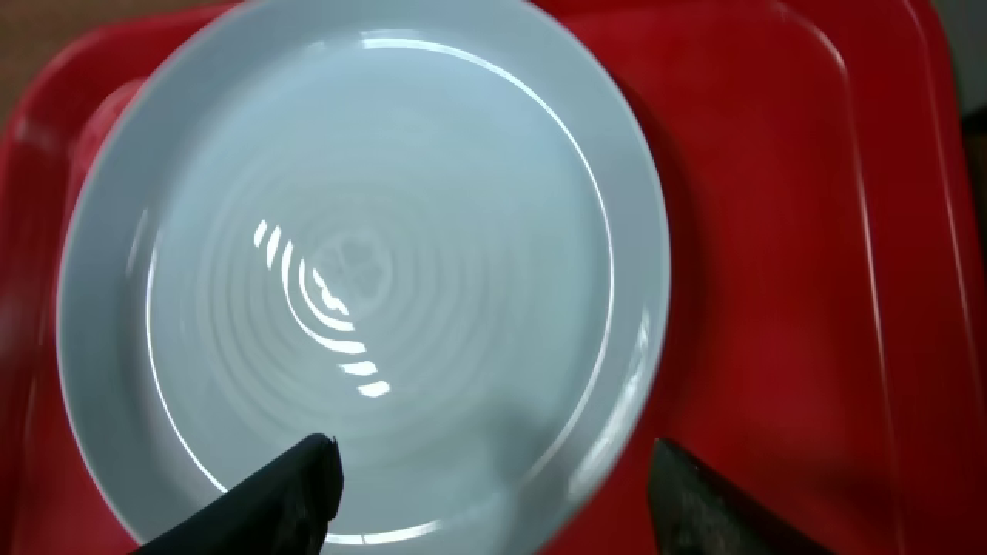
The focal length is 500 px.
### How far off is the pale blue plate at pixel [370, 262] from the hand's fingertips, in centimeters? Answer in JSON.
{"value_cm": 8.5}

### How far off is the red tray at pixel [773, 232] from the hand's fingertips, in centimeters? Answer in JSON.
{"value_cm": 10.0}

